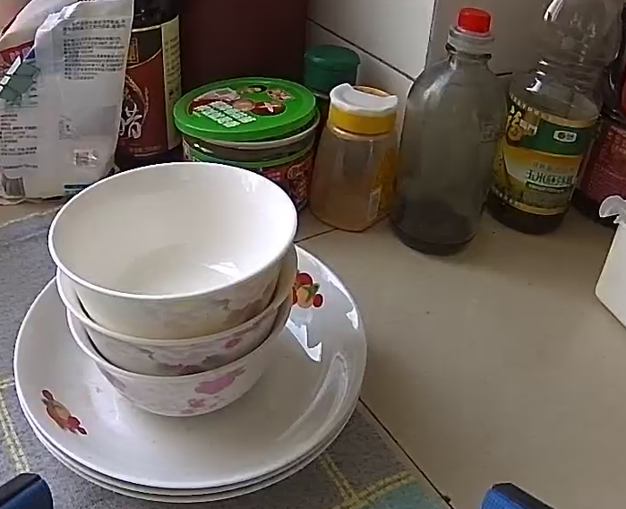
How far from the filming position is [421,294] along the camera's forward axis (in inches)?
17.51

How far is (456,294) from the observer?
1.477 ft

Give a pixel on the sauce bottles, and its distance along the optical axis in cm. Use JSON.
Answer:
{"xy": [544, 111], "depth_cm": 45.8}

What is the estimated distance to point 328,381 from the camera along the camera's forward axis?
33.5 cm

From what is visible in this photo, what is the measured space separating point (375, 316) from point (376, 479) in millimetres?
122

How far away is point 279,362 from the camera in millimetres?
351

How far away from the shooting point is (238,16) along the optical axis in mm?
510

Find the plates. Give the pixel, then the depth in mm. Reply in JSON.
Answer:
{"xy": [194, 434], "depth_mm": 315}

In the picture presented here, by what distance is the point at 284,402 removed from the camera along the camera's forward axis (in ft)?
1.081

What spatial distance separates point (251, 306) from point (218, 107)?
0.786 feet

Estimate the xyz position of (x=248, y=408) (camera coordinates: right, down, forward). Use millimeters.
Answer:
(-32, 77, 327)

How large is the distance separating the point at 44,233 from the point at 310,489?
0.916 ft

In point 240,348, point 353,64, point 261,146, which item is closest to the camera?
point 240,348

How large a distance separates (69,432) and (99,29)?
294 mm

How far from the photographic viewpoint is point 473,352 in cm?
40.6

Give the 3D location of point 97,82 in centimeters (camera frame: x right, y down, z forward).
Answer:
(-15.6, -12.9, 46.2)

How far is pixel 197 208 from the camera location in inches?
12.97

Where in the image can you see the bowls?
(174, 290)

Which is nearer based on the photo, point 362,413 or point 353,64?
point 362,413

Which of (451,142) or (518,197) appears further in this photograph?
(518,197)
